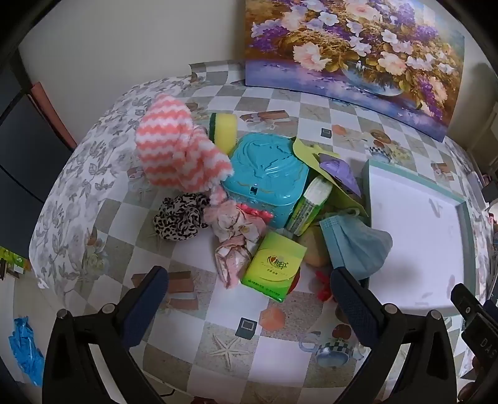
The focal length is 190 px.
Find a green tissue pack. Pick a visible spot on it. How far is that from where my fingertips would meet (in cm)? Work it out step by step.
Where the fingertips would meet: pixel (247, 263), depth ≈ 13.1 cm
Green tissue pack: pixel (274, 267), depth ≈ 18.3 cm
Ahead = object depth - fingertip depth = 18.3 - 13.1 = 5.2 cm
Right of the fingertips ≈ 2.6 cm
Down from the fingertips ≈ 1.9 cm
Straight-line distance = √(ahead² + right² + down²) = √(5.2² + 2.6² + 1.9²) = 6.1 cm
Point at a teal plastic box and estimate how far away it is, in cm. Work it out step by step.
Pixel: (265, 174)
Opposite edges: (231, 155), (302, 194)
Size in pixels = √((302 - 231)² + (194 - 155)²) = 81 px
Real size ≈ 8.0 cm
Depth = focal length × real size / size in pixels = 190 × 8.0 / 81 = 18.8 cm
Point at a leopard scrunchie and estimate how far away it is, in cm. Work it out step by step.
Pixel: (179, 219)
Opposite edges: (181, 194), (181, 240)
Size in pixels = 240 - 194 = 46 px
Real size ≈ 5.8 cm
Depth = focal length × real size / size in pixels = 190 × 5.8 / 46 = 24.0 cm
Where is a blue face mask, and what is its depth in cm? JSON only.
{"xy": [355, 245], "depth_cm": 17.9}
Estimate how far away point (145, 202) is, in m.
0.27
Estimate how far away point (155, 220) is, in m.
0.24
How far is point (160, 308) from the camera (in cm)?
20.4
